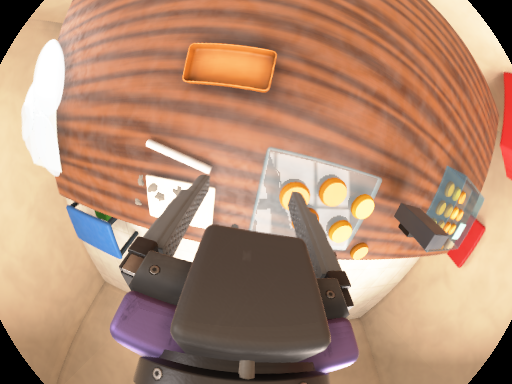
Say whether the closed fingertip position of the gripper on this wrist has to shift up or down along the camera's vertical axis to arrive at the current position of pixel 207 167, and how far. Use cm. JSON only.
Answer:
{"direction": "up", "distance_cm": 4.9}

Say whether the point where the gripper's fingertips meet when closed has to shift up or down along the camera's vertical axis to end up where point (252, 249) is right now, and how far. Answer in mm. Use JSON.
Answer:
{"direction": "down", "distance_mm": 16}

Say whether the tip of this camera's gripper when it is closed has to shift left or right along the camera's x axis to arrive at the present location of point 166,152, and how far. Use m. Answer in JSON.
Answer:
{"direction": "left", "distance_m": 0.181}

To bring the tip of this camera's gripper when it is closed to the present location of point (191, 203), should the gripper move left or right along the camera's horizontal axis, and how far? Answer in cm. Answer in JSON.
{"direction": "left", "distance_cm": 3.9}

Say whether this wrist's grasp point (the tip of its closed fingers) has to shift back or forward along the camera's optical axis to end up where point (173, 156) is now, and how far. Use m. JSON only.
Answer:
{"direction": "forward", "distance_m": 0.156}

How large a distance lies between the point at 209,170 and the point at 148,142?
0.503 ft

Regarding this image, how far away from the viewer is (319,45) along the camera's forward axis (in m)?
0.235

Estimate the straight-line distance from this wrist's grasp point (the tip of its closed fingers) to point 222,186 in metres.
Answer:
0.216

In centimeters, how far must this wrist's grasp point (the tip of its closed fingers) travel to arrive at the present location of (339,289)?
12.5

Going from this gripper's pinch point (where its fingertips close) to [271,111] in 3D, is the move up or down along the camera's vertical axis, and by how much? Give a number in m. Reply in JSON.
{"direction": "up", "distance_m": 0.152}

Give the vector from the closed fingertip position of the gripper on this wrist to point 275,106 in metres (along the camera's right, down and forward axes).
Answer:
(0.043, -0.161, 0.130)

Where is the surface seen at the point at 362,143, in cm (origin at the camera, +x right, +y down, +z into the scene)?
(23.7, -10.8, 32.3)

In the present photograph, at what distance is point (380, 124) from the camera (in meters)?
0.300

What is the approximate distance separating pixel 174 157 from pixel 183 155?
20mm

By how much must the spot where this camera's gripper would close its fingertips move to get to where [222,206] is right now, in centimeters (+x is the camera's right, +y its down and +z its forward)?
(-7.2, 3.5, 22.8)

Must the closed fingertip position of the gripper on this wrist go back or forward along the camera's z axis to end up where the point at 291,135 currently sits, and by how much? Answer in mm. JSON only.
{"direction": "forward", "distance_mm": 154}

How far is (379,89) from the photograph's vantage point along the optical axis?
0.264m

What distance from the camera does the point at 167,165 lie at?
35.1 centimetres

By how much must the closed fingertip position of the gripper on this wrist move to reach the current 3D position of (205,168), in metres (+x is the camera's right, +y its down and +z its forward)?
(-0.097, -0.047, 0.168)
